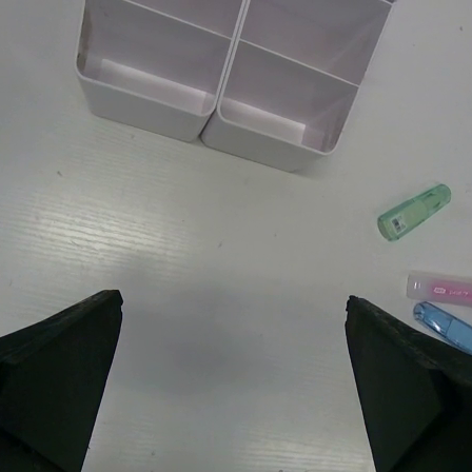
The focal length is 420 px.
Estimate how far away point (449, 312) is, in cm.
41.7
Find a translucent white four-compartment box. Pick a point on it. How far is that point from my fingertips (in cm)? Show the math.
Where the fingertips would meet: at (230, 303), depth ~ 14.9 cm
Translucent white four-compartment box: at (270, 69), depth ~ 29.3 cm
Forward = object depth - fingertip depth = 29.3 - 14.9 = 14.4 cm
Right of the fingertips ~ 2.2 cm
Down from the fingertips ~ -15.0 cm
Straight-line distance = sqrt(forward**2 + right**2 + down**2) = sqrt(14.4**2 + 2.2**2 + (-15.0)**2) = 20.9 cm
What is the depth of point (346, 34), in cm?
30.2
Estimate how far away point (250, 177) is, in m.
0.37
